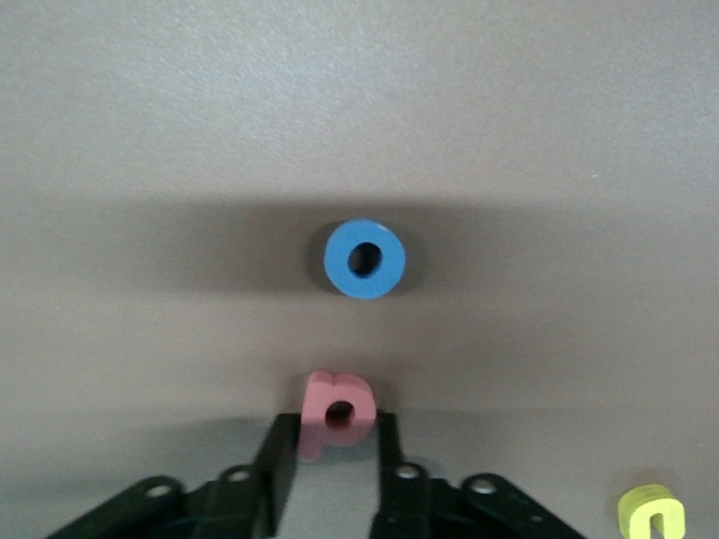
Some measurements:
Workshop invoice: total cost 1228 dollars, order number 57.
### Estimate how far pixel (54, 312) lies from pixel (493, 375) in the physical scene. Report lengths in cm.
approx. 15.1 cm

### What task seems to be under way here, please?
The gripper seems to be picking up or placing a pink letter-shaped piece.

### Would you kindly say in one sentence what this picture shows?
The picture shows a black gripper around a pink letter-shaped piece, with a blue ring and a yellow arch-shaped piece on a plain greyish surface.

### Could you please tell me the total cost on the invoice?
1228 dollars

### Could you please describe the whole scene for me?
A plain greyish surface is seen from above, with a blue ring-shaped piece near the middle and a pink letter-like piece with a round hole below it. Two black gripper fingers reach in from the bottom edge on either side of the pink piece. A yellow arch-shaped piece is partly visible in the lower right corner.

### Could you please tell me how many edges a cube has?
12 edges

